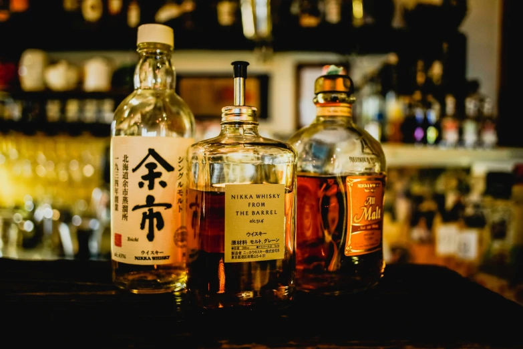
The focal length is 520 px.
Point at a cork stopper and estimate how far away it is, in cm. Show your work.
Position in the image: (333, 81)
Edge pixels: (314, 81), (352, 81)
Span in pixels = 352 - 314 = 38 px
Actual span ≈ 3.8 cm
Depth = focal length * actual span / span in pixels = 520 * 3.8 / 38 = 52.0 cm
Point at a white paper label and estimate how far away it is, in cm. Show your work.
Position in the image: (148, 199)
Edge pixels: (147, 263), (149, 138)
Span in pixels = sqrt((149 - 147)^2 + (263 - 138)^2) = 125 px
Actual span ≈ 12.3 cm
Depth = focal length * actual span / span in pixels = 520 * 12.3 / 125 = 51.2 cm
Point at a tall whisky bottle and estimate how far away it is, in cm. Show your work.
Position in the image: (151, 174)
Edge pixels: (147, 292), (155, 23)
Span in pixels = sqrt((155 - 147)^2 + (292 - 23)^2) = 269 px
Actual span ≈ 26.8 cm
Depth = focal length * actual span / span in pixels = 520 * 26.8 / 269 = 51.8 cm
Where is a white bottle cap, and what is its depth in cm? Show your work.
Position in the image: (155, 34)
Edge pixels: (138, 32), (173, 36)
Span in pixels = sqrt((173 - 138)^2 + (36 - 32)^2) = 35 px
Actual span ≈ 3.6 cm
Depth = focal length * actual span / span in pixels = 520 * 3.6 / 35 = 53.5 cm
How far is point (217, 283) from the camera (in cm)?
45.7
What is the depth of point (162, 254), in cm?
50.9
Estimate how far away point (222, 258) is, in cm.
45.6
